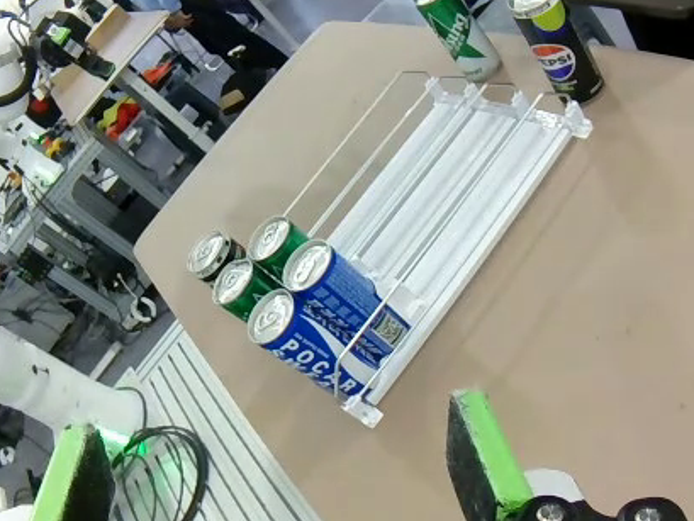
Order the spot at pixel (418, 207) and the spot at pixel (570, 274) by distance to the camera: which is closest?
the spot at pixel (570, 274)
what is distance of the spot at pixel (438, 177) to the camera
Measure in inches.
27.4 inches
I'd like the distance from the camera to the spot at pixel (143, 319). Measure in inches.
108.7 inches
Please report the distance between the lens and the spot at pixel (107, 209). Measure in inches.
117.0 inches
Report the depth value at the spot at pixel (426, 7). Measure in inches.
27.1 inches
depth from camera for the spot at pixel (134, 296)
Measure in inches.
108.7 inches
